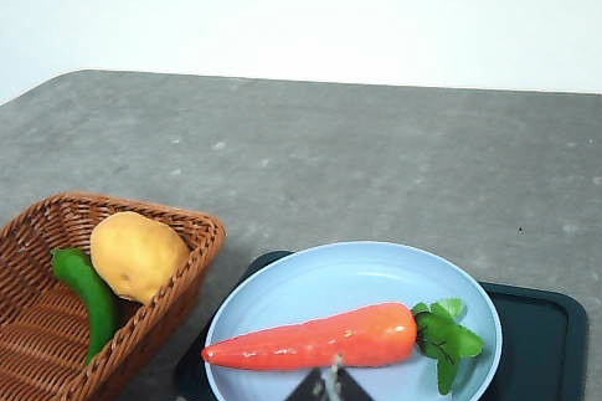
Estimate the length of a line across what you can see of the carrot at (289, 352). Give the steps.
Physical size ≈ 12.8 cm
Endpoints: (221, 366), (415, 327)
Apparent size = √((415 − 221)² + (366 − 327)²) = 198 px
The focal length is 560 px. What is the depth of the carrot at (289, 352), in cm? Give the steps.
Distance = focal length × physical size ÷ apparent size = 560 × 12.8 ÷ 198 = 36.2 cm
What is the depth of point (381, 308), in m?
0.368
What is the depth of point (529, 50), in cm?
66.8
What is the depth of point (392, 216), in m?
0.530
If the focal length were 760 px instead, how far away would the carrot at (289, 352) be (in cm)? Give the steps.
Distance = focal length × physical size ÷ apparent size = 760 × 12.8 ÷ 198 = 49.1 cm
